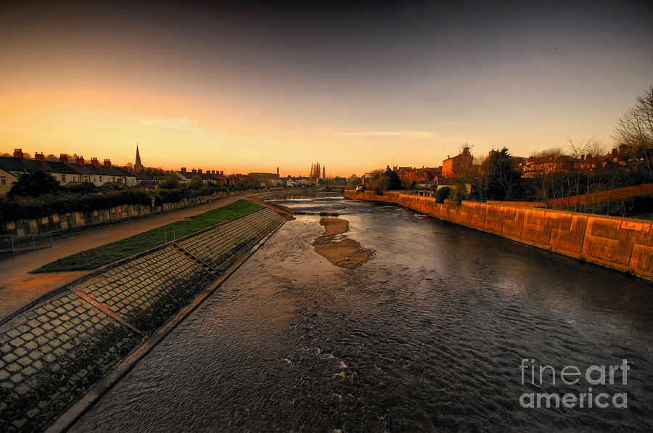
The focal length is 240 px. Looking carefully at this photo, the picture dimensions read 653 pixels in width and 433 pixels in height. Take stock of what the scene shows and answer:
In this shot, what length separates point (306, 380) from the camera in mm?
7602

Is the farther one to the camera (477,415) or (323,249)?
(323,249)

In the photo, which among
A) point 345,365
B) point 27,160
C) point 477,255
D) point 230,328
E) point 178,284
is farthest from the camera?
point 27,160

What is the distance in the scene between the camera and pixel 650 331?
10.3 metres

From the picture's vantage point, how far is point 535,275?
56.0 feet

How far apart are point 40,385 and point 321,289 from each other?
10889mm

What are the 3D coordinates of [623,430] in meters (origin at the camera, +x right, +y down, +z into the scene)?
(7.63, 5.50, 6.07)

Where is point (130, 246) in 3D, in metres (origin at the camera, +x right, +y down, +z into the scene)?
(-12.07, 1.83, 14.54)

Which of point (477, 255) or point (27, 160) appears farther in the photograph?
point (27, 160)

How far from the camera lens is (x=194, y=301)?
12398mm

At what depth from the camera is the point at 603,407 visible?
266 inches

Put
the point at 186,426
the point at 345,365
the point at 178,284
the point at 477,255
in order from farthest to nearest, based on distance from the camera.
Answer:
the point at 477,255 > the point at 178,284 > the point at 345,365 > the point at 186,426

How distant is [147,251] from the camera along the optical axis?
13.3m

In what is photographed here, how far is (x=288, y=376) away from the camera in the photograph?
25.4 ft

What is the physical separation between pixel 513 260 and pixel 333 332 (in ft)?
63.0

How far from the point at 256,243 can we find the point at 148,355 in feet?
57.8

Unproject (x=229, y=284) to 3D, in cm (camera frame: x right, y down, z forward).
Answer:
(-610, 430, 1490)

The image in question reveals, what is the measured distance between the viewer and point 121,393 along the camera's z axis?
6809 millimetres

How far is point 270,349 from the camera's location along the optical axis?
897 centimetres

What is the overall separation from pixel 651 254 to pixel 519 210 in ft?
41.7

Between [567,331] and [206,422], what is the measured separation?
14285mm

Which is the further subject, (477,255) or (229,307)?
(477,255)

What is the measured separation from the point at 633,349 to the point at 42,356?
19.8 meters
